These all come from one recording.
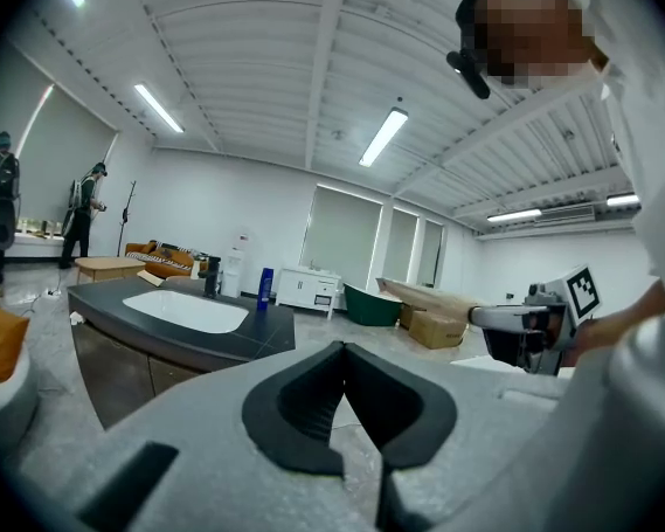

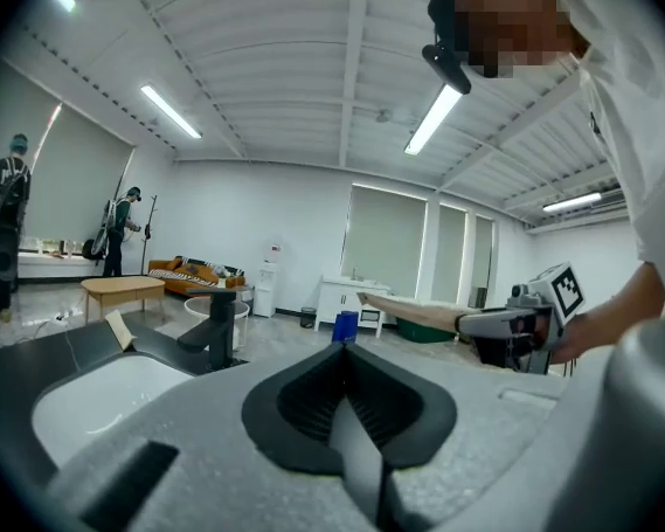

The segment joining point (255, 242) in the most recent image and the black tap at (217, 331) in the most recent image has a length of 10.1 ft.
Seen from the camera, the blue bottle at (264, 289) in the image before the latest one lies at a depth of 2.5 ft.
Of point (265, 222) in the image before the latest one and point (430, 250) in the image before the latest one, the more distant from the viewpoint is point (430, 250) in the image before the latest one.
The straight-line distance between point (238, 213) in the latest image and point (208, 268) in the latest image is 3.8 ft.
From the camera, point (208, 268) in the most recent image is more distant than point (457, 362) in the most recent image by 3.3 ft.
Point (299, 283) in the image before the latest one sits 9.8 ft from the camera.
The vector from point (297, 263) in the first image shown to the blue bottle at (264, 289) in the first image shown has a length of 9.1 ft.
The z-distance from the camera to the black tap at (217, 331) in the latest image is 0.9 ft.
